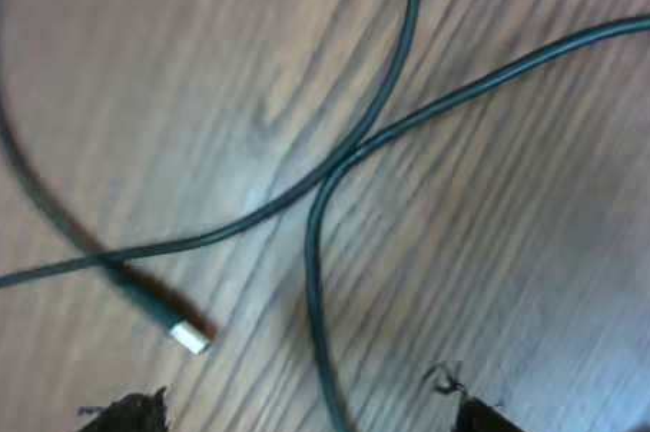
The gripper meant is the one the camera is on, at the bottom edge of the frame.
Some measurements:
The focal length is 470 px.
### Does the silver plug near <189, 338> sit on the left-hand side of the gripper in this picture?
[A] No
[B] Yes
[B] Yes

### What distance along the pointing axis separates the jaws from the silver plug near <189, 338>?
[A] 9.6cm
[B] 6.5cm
[B] 6.5cm

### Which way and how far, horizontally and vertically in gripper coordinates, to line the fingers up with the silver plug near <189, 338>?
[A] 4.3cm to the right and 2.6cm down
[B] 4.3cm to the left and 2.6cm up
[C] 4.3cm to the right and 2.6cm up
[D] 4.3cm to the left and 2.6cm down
[D] 4.3cm to the left and 2.6cm down

